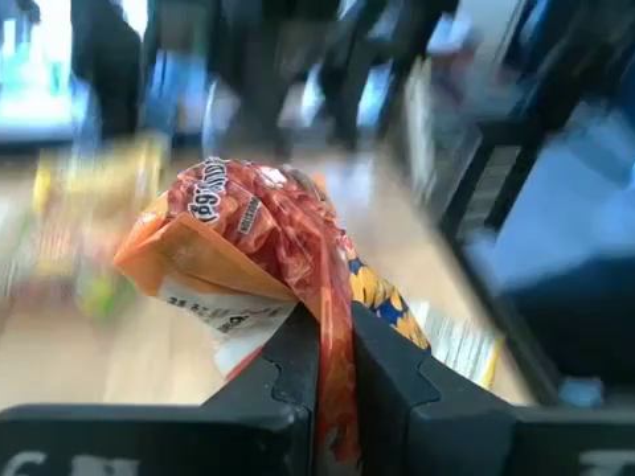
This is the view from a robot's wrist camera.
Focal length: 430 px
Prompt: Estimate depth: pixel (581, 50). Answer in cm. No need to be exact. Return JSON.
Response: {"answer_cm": 58}

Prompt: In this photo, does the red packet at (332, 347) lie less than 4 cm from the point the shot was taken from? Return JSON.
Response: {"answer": false}

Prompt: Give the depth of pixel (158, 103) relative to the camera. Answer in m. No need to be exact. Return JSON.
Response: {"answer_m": 0.53}

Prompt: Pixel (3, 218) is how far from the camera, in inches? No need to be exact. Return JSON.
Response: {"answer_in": 17}

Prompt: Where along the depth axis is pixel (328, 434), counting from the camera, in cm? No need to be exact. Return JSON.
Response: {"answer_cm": 8}

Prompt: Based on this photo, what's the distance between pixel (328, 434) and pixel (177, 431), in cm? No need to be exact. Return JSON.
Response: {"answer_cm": 5}

